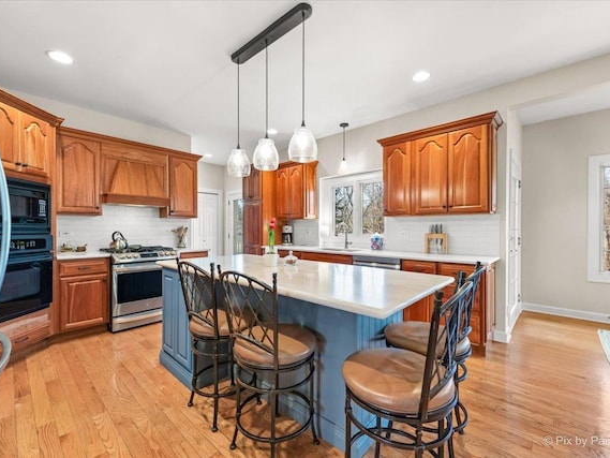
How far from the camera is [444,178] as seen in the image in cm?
342

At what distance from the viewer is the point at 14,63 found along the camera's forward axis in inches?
109

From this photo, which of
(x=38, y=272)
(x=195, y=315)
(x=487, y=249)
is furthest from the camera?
(x=487, y=249)

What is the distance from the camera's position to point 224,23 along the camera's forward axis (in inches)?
88.2

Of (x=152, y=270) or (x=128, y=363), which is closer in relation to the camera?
(x=128, y=363)

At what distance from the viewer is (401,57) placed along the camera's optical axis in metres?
2.70

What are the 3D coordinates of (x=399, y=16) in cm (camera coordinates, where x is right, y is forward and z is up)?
(67, 219, 152)

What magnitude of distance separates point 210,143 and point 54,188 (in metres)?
2.62

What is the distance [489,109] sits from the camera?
334 centimetres

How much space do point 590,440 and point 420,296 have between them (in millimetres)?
1438

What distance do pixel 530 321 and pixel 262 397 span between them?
12.2 feet

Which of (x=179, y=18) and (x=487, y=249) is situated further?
(x=487, y=249)

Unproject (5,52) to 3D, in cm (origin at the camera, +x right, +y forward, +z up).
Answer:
(-256, 257, 151)

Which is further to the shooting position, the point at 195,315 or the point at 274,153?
the point at 274,153

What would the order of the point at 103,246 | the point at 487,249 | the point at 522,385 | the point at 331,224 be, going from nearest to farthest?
the point at 522,385
the point at 487,249
the point at 103,246
the point at 331,224

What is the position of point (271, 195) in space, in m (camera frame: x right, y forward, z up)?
(-0.59, 5.34, 0.58)

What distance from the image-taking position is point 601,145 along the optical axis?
3.89 metres

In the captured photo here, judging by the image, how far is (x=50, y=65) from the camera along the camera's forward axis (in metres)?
2.81

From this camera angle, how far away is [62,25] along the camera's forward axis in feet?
7.38

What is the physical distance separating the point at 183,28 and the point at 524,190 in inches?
184

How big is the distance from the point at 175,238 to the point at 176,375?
2766 millimetres

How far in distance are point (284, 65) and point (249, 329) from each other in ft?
7.87

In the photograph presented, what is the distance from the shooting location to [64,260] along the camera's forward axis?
323 cm
